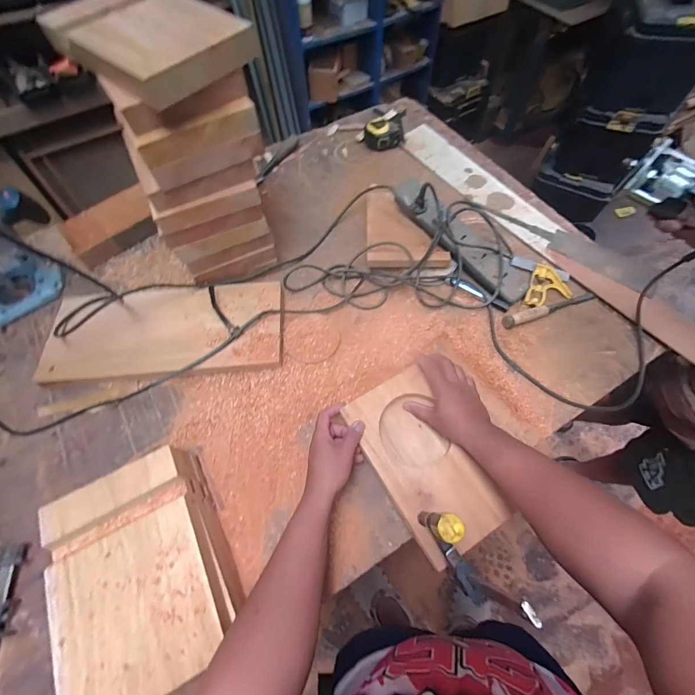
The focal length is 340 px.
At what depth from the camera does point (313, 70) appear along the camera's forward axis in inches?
59.60

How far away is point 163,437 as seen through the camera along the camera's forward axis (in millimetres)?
587

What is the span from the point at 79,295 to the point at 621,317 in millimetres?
1095

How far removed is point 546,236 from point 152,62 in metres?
0.780

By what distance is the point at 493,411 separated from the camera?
593 millimetres

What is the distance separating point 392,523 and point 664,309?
2.272 ft

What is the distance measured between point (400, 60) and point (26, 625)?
2376 mm

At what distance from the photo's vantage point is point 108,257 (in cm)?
75.2

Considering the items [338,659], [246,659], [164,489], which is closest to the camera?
[246,659]

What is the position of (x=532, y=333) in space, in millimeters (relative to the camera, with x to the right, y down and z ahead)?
(363, -29, 657)

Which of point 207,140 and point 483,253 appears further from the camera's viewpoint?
point 483,253

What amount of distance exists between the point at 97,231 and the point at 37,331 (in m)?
0.240

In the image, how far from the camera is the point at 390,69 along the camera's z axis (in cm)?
173.0

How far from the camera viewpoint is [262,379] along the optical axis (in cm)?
62.5

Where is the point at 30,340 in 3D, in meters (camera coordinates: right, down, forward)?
(-0.618, -0.015, 0.668)

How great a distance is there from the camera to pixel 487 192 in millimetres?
842

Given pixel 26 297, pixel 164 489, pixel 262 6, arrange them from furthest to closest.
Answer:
pixel 262 6
pixel 26 297
pixel 164 489

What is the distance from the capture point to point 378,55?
1.626 m

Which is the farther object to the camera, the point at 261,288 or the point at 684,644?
the point at 261,288

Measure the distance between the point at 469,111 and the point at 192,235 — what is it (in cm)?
219.8

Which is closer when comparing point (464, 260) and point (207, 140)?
point (207, 140)

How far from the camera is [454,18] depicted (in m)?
1.628

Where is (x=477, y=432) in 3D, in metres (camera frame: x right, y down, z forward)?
(0.177, 0.114, 0.458)
